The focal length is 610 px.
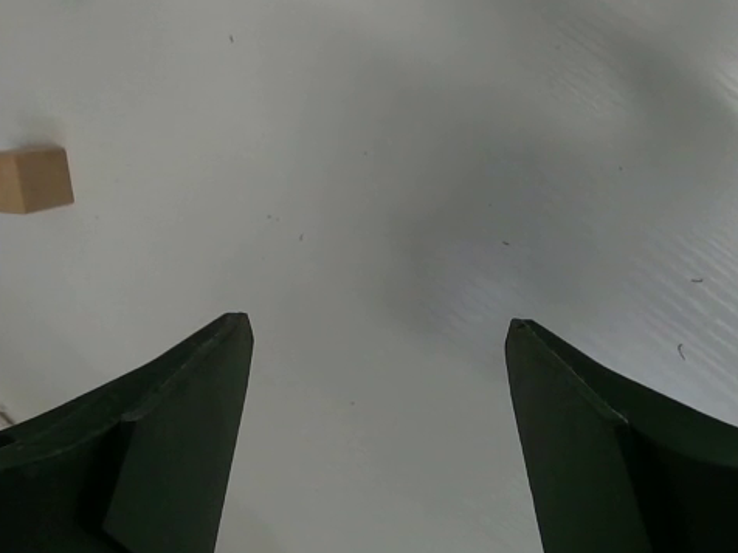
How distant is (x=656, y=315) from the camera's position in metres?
0.219

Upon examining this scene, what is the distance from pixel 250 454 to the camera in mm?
329

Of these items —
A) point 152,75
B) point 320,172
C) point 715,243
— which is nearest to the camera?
point 715,243

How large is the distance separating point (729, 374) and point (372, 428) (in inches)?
5.96

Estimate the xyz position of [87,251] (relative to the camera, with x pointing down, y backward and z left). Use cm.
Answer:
(-1.4, -33.6, 15.4)

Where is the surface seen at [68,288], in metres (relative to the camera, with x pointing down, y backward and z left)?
(0.007, -0.351, 0.171)

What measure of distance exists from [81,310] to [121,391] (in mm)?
284

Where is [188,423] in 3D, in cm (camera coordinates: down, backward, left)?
(2.5, -10.5, 3.0)

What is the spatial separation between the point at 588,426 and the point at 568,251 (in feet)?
0.474

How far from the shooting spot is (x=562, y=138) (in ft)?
0.703

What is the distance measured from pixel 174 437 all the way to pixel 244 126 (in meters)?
0.196

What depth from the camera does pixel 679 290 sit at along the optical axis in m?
0.213

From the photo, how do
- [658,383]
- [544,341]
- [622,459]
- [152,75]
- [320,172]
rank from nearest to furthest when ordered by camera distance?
[622,459] → [544,341] → [658,383] → [320,172] → [152,75]

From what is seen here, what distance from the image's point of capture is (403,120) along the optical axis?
0.237 meters

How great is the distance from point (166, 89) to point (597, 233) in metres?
0.201

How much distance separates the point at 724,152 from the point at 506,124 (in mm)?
73

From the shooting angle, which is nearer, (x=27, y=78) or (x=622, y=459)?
(x=622, y=459)

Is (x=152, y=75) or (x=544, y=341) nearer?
(x=544, y=341)

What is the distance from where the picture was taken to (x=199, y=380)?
4.34 inches

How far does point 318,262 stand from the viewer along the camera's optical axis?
0.899 feet

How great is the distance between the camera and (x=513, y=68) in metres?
0.214

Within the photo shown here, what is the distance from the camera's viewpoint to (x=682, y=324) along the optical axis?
0.216 m

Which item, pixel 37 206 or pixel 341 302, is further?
pixel 37 206
